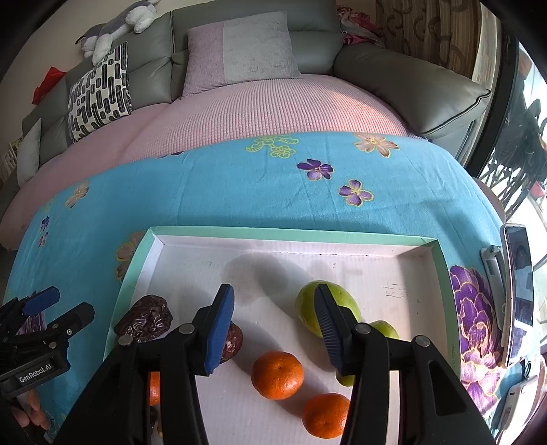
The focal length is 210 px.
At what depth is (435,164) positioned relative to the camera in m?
0.265

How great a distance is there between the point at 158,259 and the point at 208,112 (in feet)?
1.253

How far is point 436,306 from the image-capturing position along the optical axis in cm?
14.1

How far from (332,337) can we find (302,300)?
68mm

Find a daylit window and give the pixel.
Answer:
[527, 136]

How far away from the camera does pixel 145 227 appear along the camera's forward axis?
9.30 inches

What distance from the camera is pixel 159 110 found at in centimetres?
66.7

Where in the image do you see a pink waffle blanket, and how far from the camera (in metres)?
(273, 113), 0.383 metres

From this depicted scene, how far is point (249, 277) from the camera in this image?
185 millimetres

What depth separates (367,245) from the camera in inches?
6.89

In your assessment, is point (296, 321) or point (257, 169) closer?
point (296, 321)

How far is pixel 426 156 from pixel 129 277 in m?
0.462

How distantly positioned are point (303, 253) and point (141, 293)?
0.168 m

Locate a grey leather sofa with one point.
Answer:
(410, 79)

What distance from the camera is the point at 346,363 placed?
0.198 feet

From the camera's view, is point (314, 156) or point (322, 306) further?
point (314, 156)

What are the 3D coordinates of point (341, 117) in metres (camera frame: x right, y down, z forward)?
(0.144, -0.246, 0.371)

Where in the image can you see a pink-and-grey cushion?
[239,51]

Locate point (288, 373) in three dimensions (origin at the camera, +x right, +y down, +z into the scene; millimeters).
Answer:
(10, 88, 112)

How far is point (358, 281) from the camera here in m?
0.173

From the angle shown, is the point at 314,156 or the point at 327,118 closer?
the point at 314,156
